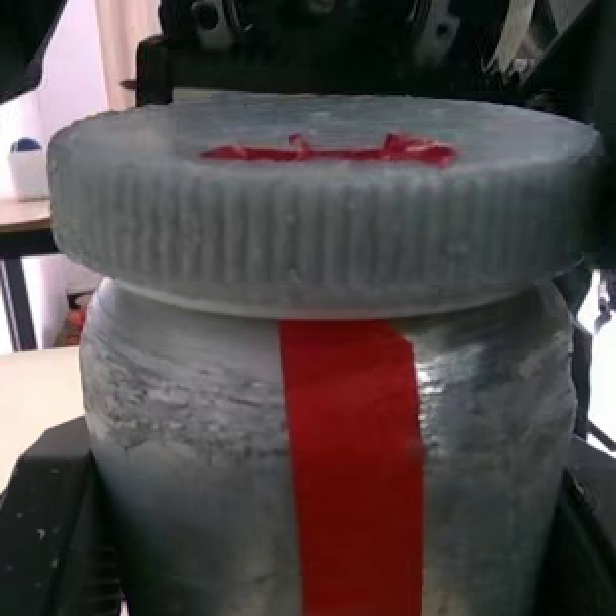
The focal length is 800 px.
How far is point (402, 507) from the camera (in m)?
0.062
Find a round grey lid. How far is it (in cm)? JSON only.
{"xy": [322, 239], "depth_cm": 5.6}
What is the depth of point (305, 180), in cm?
5.6
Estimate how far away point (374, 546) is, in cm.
6.4
